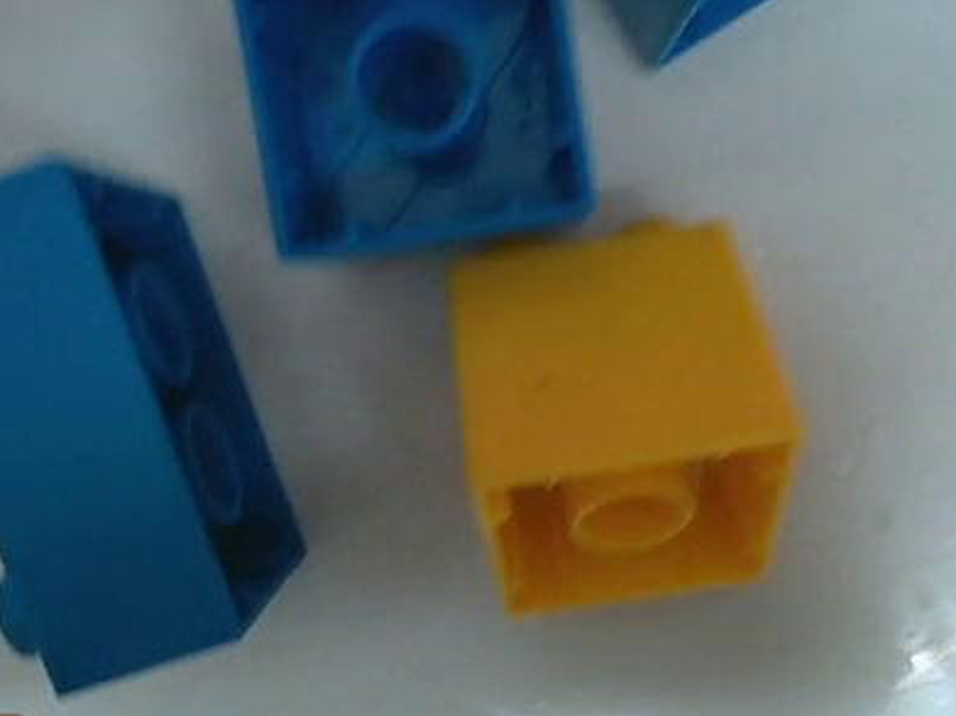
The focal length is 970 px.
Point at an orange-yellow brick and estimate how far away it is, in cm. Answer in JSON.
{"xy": [624, 414], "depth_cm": 9.1}
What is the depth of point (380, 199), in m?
0.110
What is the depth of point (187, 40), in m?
0.115
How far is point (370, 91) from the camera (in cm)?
9.5
